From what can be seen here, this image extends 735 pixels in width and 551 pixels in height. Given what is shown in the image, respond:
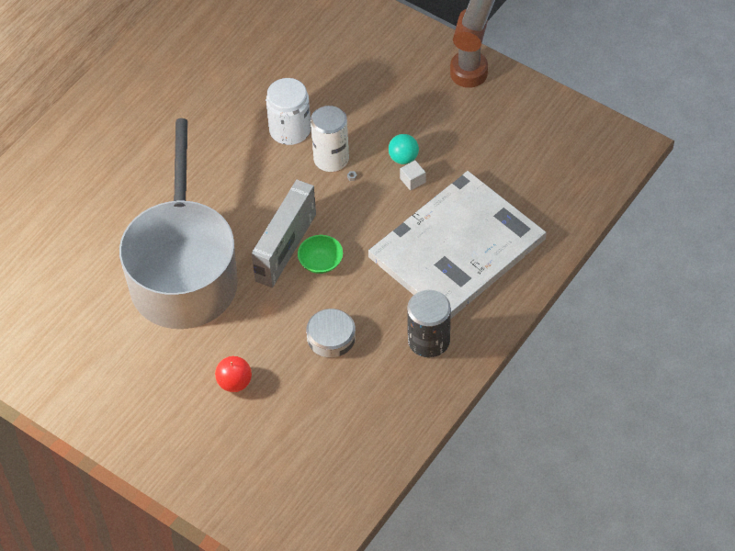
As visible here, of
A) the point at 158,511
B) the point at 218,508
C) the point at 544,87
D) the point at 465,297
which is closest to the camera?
the point at 158,511

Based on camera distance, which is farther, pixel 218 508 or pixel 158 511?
pixel 218 508

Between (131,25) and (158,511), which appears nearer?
(158,511)

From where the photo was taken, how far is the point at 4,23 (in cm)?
326.1

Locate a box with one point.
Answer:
[284,233]

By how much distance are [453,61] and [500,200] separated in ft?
1.099

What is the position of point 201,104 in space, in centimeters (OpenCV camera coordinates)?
(-31.9, -32.9, 351.9)

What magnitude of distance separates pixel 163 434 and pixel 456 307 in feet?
1.822

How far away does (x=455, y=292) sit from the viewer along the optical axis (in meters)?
3.234

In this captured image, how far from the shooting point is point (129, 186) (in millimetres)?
3411

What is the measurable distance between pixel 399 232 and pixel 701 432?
45.58 inches

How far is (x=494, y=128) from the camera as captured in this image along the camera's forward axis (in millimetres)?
3469

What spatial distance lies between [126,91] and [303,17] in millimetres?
385

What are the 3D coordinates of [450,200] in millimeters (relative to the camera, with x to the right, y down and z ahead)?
(152, -137, 3347)

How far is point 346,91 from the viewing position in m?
3.528

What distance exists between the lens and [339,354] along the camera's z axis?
10.434 ft

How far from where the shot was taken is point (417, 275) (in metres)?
3.255

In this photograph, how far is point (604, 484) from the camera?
4.061 m
